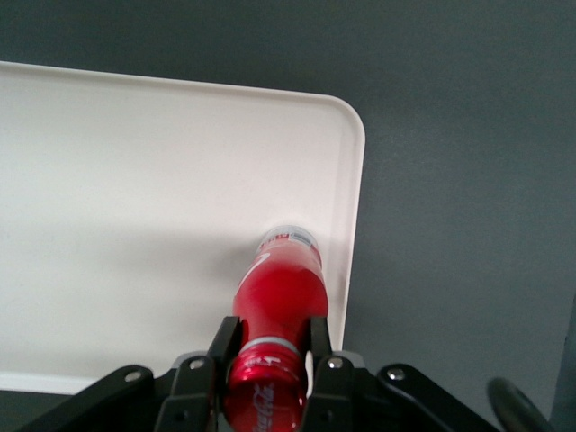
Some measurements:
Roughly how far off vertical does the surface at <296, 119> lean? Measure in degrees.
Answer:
about 90°
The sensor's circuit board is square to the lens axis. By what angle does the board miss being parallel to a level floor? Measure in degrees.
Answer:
about 5°
